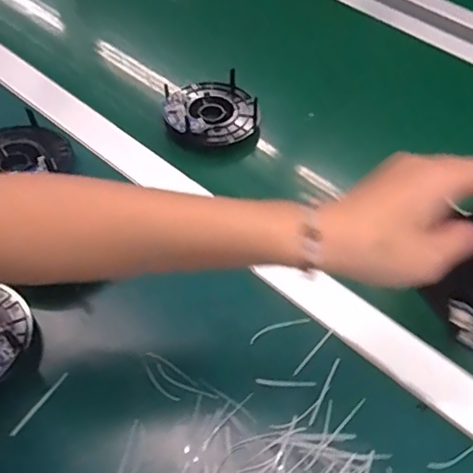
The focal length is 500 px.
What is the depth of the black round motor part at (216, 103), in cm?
54.1
